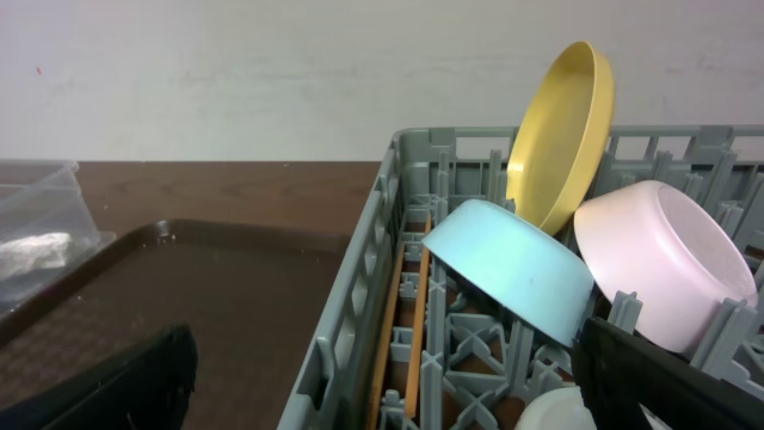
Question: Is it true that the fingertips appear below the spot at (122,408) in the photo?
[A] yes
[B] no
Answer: [B]

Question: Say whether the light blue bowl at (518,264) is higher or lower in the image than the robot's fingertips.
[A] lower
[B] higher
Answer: [B]

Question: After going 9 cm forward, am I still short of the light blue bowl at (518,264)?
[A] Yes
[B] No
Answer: [A]

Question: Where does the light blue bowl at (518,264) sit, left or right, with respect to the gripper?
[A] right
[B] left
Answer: [A]

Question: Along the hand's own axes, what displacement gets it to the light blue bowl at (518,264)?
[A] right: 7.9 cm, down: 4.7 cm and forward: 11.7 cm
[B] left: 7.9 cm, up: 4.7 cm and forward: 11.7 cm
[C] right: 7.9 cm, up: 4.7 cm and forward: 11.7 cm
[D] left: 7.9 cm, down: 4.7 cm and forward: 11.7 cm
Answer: [A]

